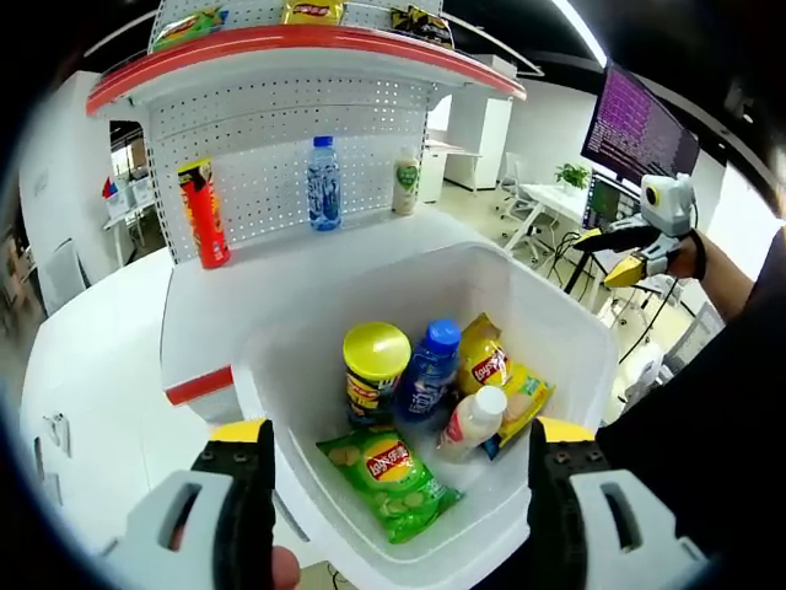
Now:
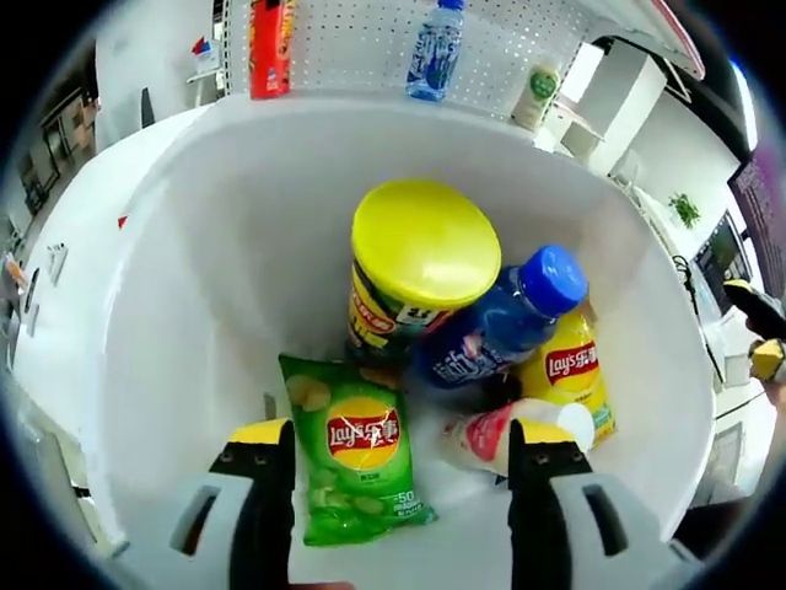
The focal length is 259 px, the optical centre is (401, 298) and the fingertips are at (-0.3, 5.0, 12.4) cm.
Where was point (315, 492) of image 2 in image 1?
[380, 509]
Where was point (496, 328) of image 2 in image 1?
[426, 371]
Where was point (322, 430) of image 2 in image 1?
[365, 471]
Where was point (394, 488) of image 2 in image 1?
[422, 480]
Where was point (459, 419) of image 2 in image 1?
[441, 432]
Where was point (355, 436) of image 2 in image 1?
[385, 463]
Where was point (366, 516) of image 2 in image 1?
[418, 510]
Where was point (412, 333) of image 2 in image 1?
[386, 393]
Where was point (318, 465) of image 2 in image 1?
[373, 492]
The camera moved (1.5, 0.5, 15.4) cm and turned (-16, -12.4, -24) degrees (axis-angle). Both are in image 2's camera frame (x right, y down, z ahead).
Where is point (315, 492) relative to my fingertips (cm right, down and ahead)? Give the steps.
In image 1: (380, 509)
Lens distortion: too large to triangulate
Depth by eye ≈ 16.8 cm
Right of the camera ≈ -7.4 cm
Down from the camera ≈ 16.7 cm
Offset = (right, down, depth) - fingertips = (-7.4, 16.7, 16.8) - (-0.3, 5.0, 12.4) = (-7.1, 11.7, 4.4) cm
Would closing now pinch that exact spot? no
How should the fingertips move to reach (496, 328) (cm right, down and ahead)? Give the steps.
In image 1: (426, 371)
Lens distortion: too large to triangulate
Depth by eye ≈ 15.3 cm
Right of the camera ≈ 6.0 cm
Down from the camera ≈ 1.9 cm
Offset = (right, down, depth) - fingertips = (6.0, 1.9, 15.3) - (-0.3, 5.0, 12.4) = (6.3, -3.1, 2.9) cm
Would closing now pinch that exact spot? no
